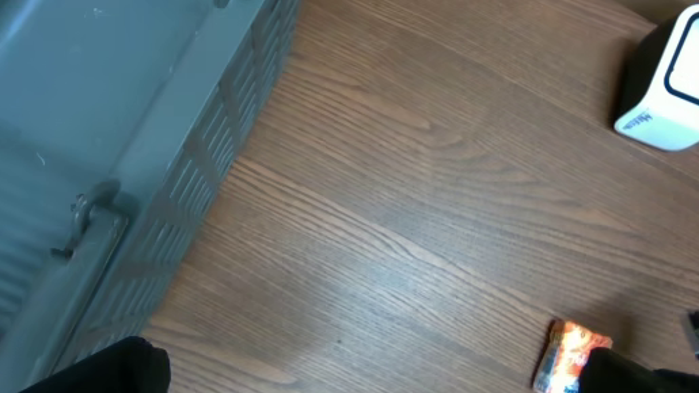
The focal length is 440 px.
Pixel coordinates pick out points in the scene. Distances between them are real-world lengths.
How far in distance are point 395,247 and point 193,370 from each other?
215mm

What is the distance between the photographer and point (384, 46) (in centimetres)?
47.0

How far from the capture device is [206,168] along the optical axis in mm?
291

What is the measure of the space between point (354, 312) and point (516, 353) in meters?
0.167

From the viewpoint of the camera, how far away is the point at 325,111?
1.472 ft

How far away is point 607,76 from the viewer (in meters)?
0.497

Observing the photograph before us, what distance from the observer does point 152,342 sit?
1.284ft

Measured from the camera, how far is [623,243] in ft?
1.512

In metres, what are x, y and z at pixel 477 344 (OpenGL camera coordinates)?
(0.125, -0.146, -0.422)

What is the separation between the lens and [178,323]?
0.396 meters

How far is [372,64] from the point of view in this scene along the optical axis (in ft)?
1.525

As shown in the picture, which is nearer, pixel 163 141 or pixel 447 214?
pixel 163 141

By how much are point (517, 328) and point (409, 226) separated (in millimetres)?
150

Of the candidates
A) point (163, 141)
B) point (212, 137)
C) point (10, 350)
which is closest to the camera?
point (10, 350)

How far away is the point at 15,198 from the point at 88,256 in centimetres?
31.7

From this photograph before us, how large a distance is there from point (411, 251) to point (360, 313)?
0.079 meters

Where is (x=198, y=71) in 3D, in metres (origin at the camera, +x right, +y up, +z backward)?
(-0.067, 0.056, -0.202)

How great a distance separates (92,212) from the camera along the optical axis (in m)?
0.150

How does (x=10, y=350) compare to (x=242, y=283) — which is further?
(x=242, y=283)

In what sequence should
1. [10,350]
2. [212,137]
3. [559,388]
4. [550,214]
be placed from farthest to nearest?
[550,214] → [559,388] → [212,137] → [10,350]

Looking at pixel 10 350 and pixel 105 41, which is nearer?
pixel 10 350

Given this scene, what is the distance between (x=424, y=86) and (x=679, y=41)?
0.835 feet

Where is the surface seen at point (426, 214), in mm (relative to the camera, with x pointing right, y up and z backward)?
(78, -19, -441)
